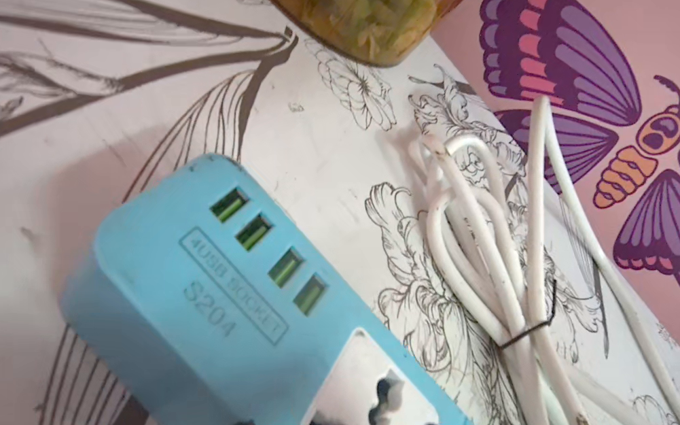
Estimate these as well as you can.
Q1. Looking at this photo, is pixel (126, 103) or pixel (625, 400) farther from where the picture was taken?
A1. Pixel (625, 400).

Q2. Which one's further back, the tied coil at (505, 285) or the power strip at (202, 298)?
A2. The tied coil.

Q3. 100 mm — is pixel (267, 17) closer than that to the camera? Answer yes or no.
A3. No.

Q4. depth of pixel (102, 187)
Give it in mm. Roughly is fine.
A4. 137 mm.

Q5. what's the real distance the power strip at (202, 298) to the tied coil at (505, 285)
Give it in mm. Roughly is fine.
A5. 150 mm.

